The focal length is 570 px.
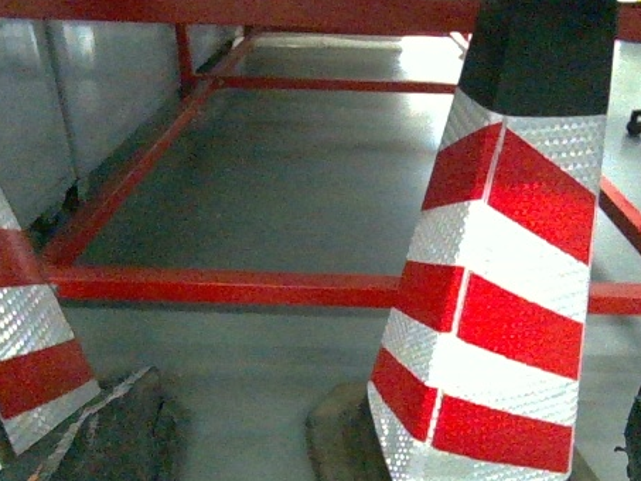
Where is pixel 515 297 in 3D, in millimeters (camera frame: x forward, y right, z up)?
(513, 178, -52)

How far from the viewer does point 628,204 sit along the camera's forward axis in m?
1.192

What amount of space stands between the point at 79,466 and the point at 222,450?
758 millimetres

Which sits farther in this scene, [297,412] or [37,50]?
[37,50]

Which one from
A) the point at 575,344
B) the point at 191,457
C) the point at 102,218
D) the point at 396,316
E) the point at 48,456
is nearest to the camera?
the point at 48,456

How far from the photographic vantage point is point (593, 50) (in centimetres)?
44.4

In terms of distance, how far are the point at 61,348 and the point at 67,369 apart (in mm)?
24

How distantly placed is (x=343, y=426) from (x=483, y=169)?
0.459 m

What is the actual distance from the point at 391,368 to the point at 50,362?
36.5 centimetres

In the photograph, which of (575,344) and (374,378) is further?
(374,378)

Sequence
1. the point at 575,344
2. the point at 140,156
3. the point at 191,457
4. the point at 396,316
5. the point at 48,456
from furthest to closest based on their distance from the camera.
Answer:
1. the point at 140,156
2. the point at 191,457
3. the point at 396,316
4. the point at 575,344
5. the point at 48,456

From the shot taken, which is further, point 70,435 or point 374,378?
point 374,378

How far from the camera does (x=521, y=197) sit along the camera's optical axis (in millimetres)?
477

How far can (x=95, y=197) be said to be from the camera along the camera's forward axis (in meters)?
1.179

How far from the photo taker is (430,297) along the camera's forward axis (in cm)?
55.7

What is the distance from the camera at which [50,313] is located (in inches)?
23.66

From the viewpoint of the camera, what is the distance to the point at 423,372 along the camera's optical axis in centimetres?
56.2

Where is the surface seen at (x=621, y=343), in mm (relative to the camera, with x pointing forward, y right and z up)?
(993, 541, -184)

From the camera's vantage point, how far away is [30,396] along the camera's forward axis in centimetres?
54.5

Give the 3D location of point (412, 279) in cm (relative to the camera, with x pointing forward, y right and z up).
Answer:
(60.8, 9.8, -4.2)

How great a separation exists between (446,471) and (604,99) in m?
0.389

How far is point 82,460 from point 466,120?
0.476 m

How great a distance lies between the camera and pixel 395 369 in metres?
0.642
